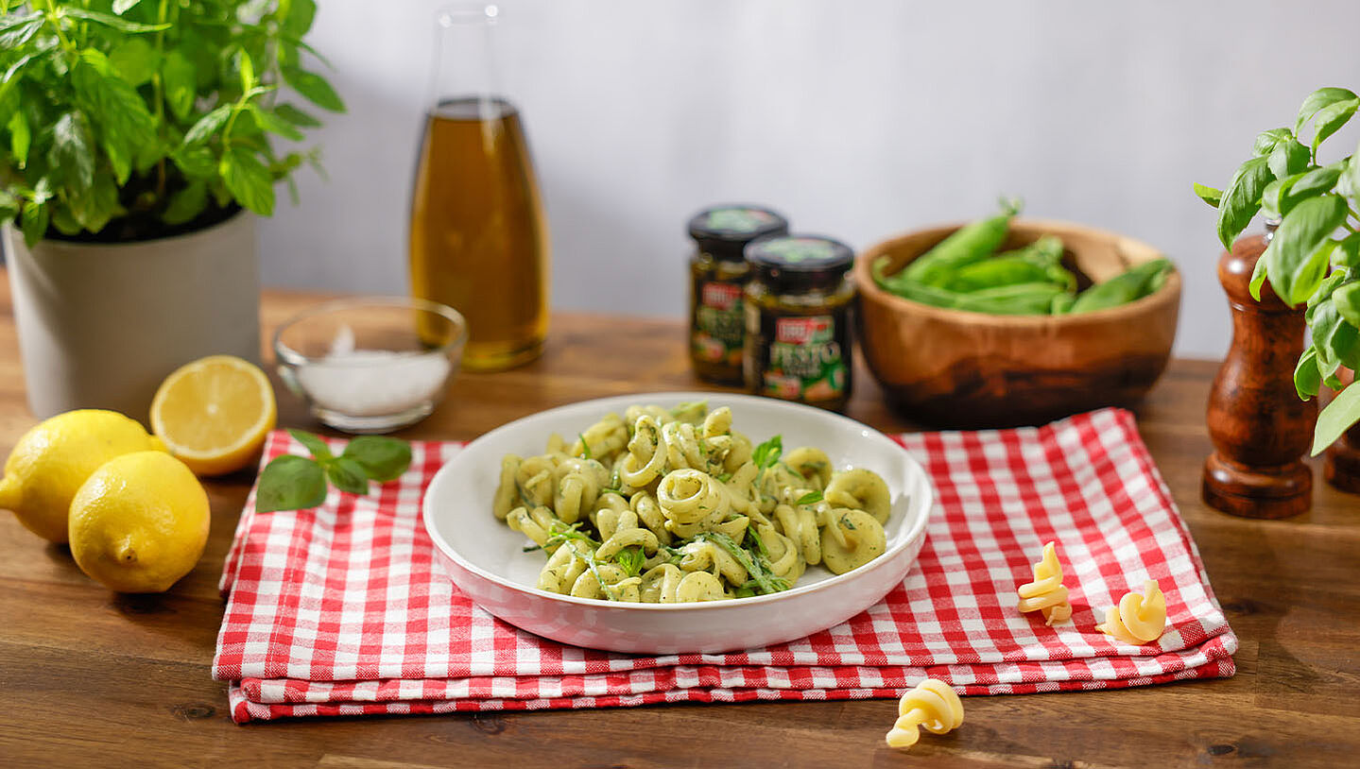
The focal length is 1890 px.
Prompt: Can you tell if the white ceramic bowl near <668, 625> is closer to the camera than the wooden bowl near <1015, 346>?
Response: Yes.

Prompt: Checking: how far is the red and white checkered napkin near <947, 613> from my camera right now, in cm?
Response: The depth is 93.2 cm.

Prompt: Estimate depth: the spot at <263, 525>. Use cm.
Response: Estimated at 100.4 cm.

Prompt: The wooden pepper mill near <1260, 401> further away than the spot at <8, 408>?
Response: No.

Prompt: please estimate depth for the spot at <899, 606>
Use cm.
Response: 94.1 cm.

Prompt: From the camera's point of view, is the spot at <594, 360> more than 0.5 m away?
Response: Yes.

